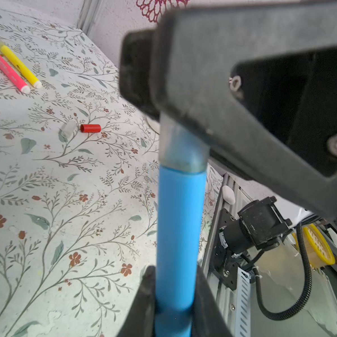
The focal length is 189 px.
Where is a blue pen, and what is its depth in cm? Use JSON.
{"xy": [180, 228], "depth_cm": 5.7}
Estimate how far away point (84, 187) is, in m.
0.318
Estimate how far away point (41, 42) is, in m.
0.477
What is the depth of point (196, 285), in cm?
7.4
